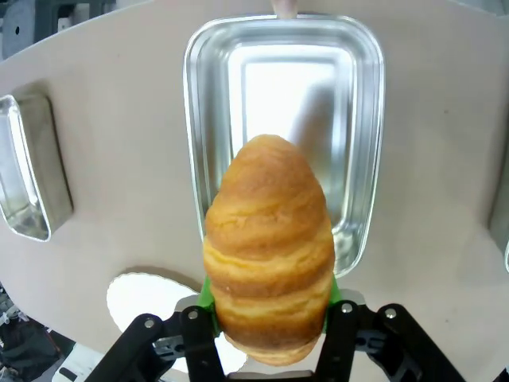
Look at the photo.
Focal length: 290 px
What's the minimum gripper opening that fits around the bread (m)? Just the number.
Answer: 0.049
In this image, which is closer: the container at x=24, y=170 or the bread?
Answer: bread
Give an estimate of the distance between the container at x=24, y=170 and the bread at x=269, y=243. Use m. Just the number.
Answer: 0.417
